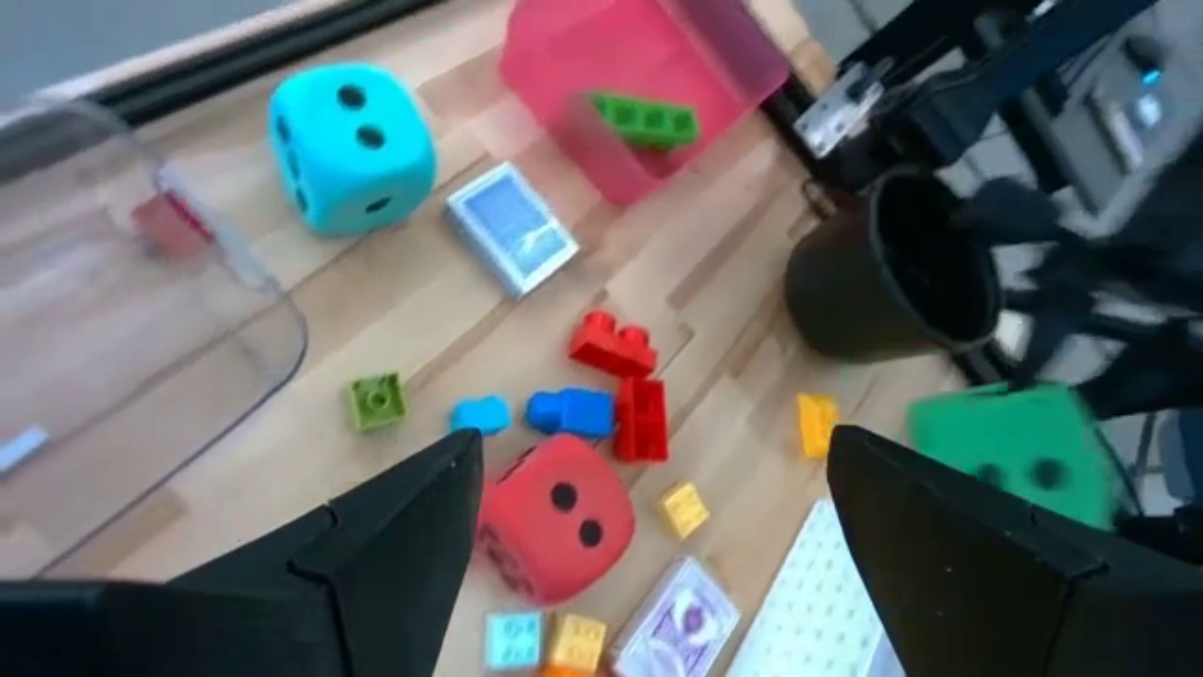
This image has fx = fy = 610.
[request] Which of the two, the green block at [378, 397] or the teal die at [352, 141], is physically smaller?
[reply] the green block
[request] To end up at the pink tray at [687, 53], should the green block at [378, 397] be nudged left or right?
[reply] right
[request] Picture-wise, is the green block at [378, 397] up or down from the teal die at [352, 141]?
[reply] down
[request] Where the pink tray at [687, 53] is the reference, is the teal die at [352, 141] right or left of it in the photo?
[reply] left
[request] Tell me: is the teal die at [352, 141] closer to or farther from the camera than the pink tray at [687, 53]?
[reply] closer
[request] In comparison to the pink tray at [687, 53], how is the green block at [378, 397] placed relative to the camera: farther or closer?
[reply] closer
